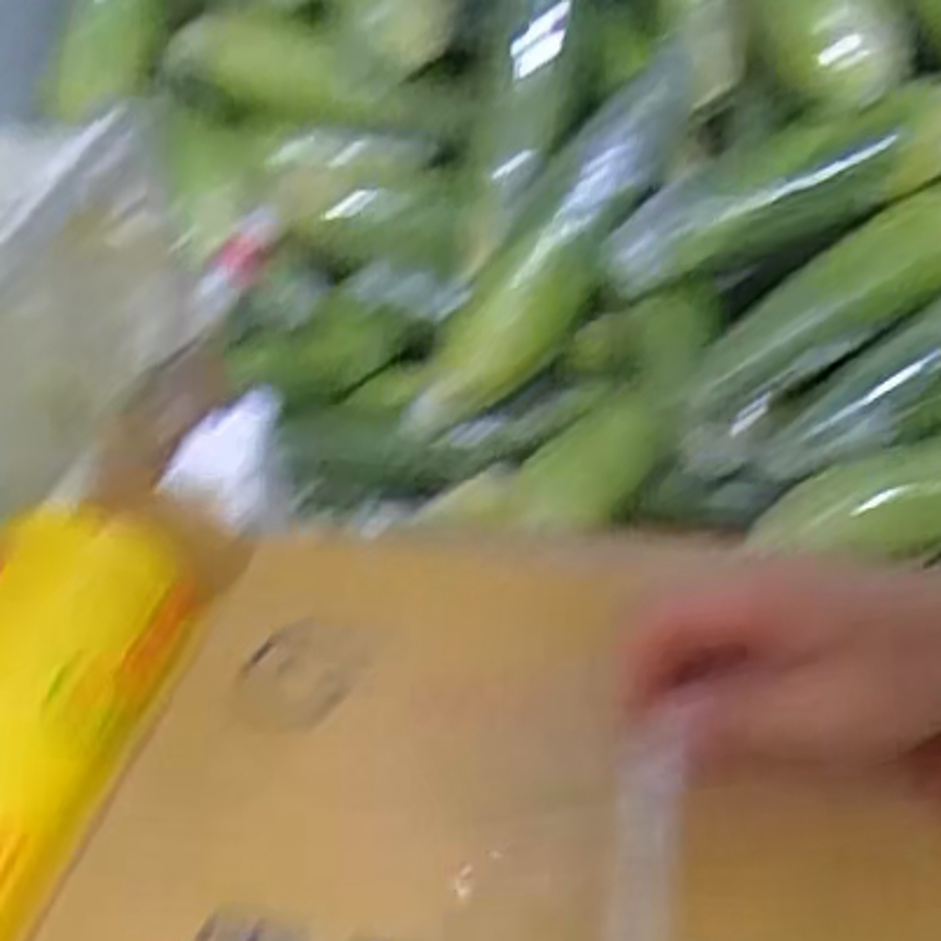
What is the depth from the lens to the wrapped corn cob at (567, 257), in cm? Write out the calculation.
Edges: (680, 51), (443, 425)
True size across the view ~ 27.6 cm
Apparent size = sqrt((680 - 443)**2 + (425 - 51)**2) = 443 px
Focal length ~ 1360 px
Depth = focal length * true size / apparent size = 1360 * 27.6 / 443 = 84.7 cm
